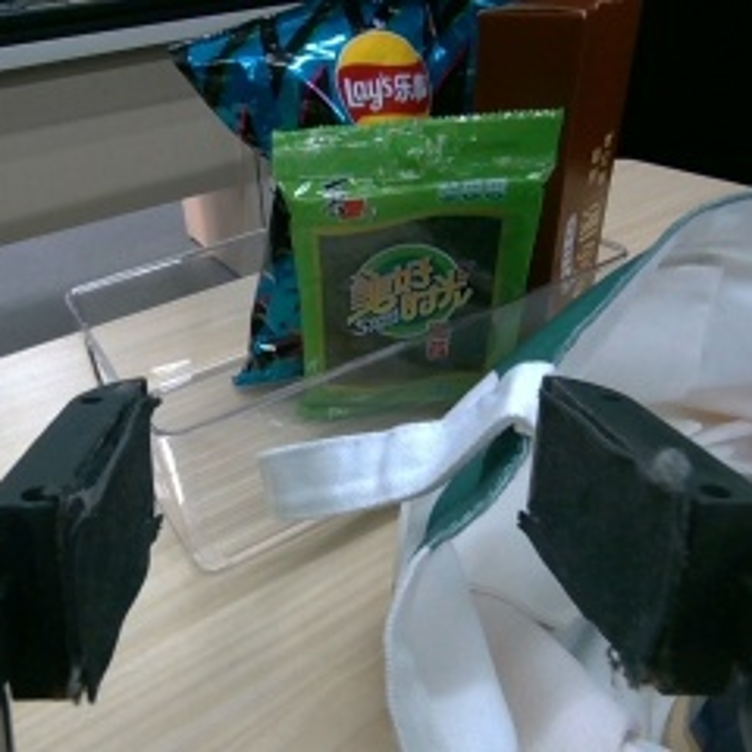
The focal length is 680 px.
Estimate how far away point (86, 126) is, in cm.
148.1
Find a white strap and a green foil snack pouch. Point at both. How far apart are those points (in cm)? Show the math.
White strap: pixel (343, 474), depth ≈ 21.1 cm
Green foil snack pouch: pixel (415, 195), depth ≈ 28.1 cm
Difference in the image plane ≈ 11.1 cm
Depth difference = 28.1 - 21.1 = 7.0 cm
Total distance = √(difference in the image plane² + depth difference²) = √(11.1² + 7.0²) = 13.1 cm
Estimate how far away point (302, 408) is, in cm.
27.9
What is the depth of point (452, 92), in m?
0.343
